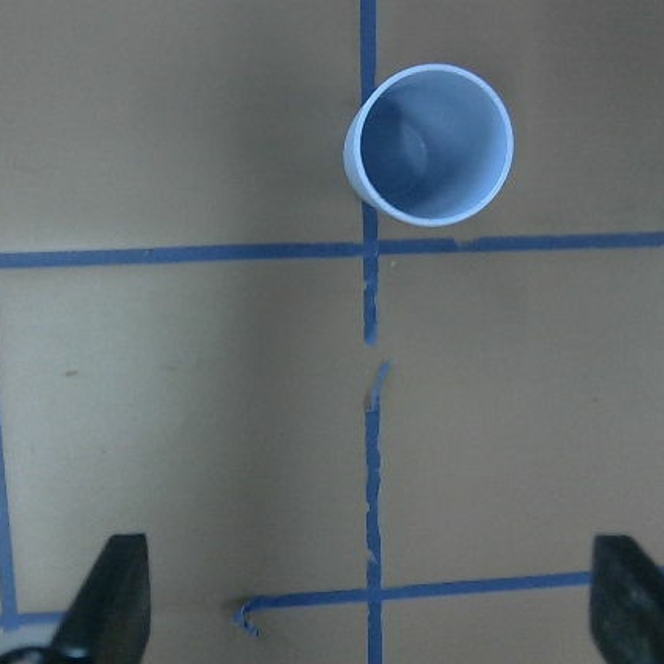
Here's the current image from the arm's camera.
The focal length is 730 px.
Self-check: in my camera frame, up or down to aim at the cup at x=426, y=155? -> Up
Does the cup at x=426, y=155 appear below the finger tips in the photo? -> No
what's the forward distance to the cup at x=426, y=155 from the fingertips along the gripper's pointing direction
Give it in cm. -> ~31.4 centimetres
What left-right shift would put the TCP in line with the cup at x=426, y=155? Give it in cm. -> Right 6.0 centimetres
